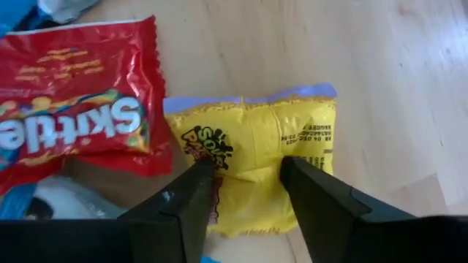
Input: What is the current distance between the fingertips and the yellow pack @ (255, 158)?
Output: 17 mm
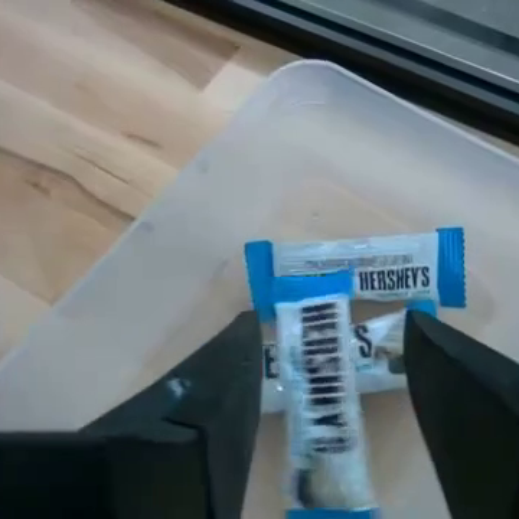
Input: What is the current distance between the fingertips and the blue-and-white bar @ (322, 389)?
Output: 65 mm
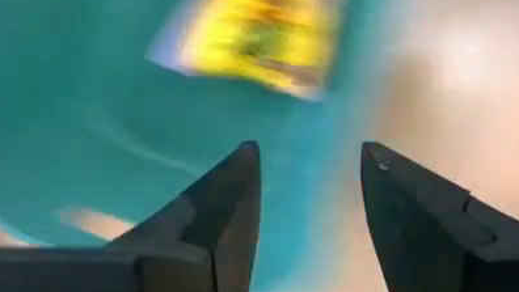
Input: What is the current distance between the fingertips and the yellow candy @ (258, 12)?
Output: 96 mm
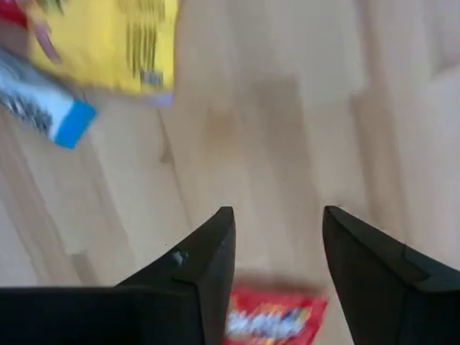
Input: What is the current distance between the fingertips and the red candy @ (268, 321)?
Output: 141 mm
